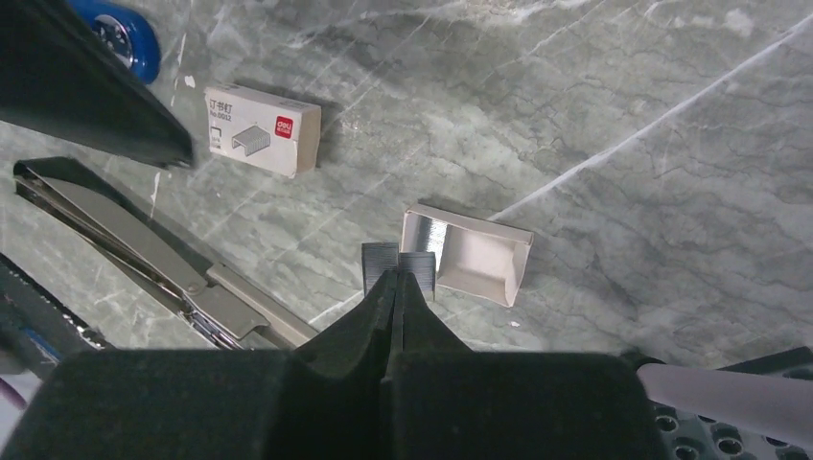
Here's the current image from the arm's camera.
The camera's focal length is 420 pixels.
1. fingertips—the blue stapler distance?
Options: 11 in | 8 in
8 in
